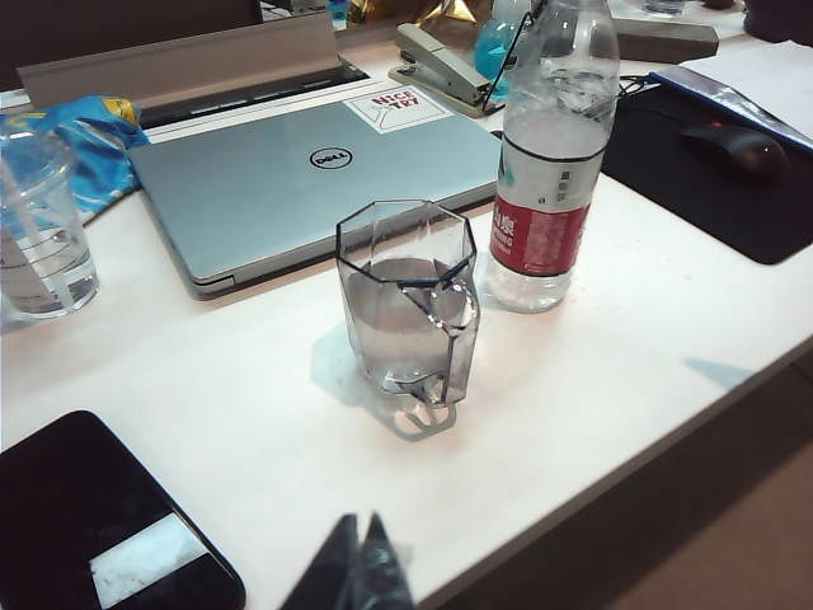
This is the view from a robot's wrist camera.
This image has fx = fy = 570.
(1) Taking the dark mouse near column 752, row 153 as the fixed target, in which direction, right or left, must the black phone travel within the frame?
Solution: right
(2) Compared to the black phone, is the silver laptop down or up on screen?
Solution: up
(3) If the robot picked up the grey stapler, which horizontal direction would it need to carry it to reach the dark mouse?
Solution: right
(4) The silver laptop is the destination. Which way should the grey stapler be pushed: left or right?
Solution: left
